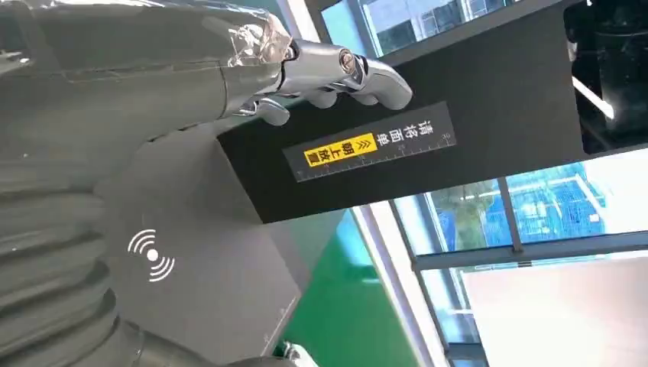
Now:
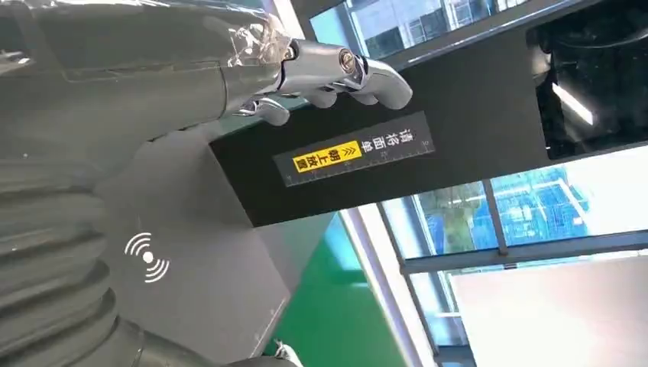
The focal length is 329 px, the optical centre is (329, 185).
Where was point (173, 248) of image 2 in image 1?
[179, 247]
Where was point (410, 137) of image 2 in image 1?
[430, 129]
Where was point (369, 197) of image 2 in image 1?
[385, 193]
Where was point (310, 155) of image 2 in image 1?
[322, 149]
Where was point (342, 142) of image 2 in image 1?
[356, 135]
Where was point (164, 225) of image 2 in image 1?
[169, 224]
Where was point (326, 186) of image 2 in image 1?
[339, 181]
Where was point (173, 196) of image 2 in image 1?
[178, 191]
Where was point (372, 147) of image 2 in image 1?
[388, 140]
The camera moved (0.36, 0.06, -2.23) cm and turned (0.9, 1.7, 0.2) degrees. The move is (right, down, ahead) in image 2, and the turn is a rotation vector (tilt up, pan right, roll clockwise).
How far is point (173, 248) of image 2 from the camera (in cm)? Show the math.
In image 1: (179, 247)
Lens distortion: small
Without the rotation = (179, 247) rotated by (-0.9, -1.7, -0.2) degrees = (167, 254)
Shift in x = 167 - 173 = -6 px, too small to triangulate
Estimated depth: about 37.9 cm
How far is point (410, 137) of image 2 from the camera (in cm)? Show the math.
In image 1: (430, 129)
Lens distortion: small
Without the rotation = (430, 129) rotated by (-0.9, -1.7, -0.2) degrees = (419, 134)
Shift in x = 419 - 410 = 9 px, too small to triangulate
Estimated depth: about 36.7 cm
